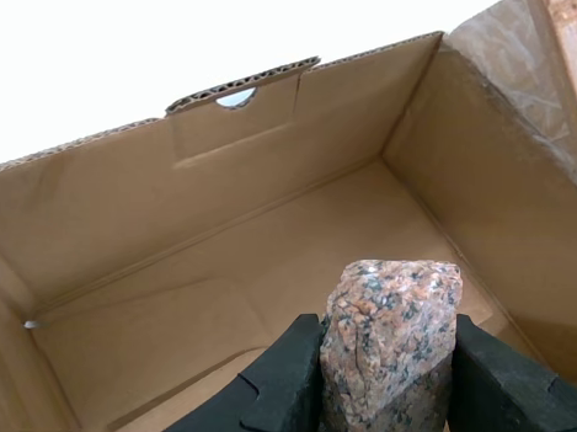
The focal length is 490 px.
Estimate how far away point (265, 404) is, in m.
0.07
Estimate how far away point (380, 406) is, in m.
0.09
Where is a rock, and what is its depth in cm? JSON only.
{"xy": [388, 345], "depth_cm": 8.4}
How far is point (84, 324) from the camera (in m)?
0.24
